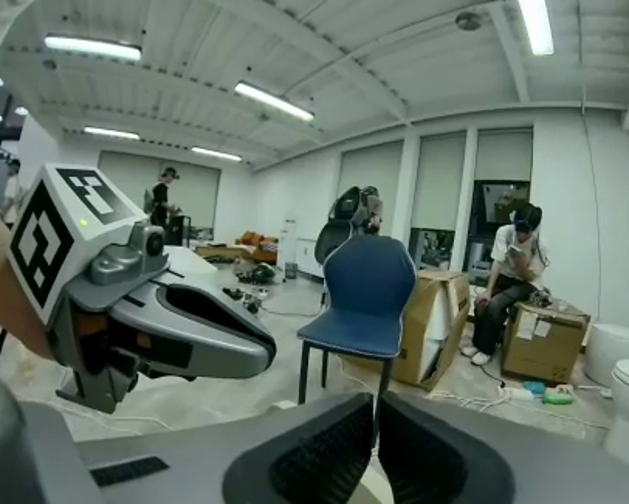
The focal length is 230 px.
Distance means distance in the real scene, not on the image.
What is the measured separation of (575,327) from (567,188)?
1822 millimetres

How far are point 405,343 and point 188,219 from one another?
6903mm

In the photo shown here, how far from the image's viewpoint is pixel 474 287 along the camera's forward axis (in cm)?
259.1

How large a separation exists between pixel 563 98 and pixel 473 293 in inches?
104.39

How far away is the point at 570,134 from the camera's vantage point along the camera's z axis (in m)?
1.547

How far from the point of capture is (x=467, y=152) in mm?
2677

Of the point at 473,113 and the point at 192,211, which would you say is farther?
the point at 192,211

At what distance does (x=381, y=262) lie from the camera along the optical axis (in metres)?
1.134

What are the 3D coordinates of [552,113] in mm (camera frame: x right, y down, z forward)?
(2655, -1804, 1712)

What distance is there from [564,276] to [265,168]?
7149 millimetres

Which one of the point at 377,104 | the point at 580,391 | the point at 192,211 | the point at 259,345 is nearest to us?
the point at 259,345

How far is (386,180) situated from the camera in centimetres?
381.4

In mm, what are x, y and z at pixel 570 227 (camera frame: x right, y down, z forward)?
(2638, -364, 1564)

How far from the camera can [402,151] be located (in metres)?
3.591

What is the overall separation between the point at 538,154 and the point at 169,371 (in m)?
3.403

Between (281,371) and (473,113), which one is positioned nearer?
(281,371)

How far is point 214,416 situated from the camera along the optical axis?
0.903 metres

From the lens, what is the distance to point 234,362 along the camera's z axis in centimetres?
13.9

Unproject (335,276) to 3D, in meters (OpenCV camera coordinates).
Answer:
(0.103, 0.125, 1.191)

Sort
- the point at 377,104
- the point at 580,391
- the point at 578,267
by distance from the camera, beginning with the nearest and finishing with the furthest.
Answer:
1. the point at 580,391
2. the point at 578,267
3. the point at 377,104

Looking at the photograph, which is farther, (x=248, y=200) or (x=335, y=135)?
(x=248, y=200)

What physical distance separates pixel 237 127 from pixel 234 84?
5.533 ft

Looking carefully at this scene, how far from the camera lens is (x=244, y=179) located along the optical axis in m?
7.159
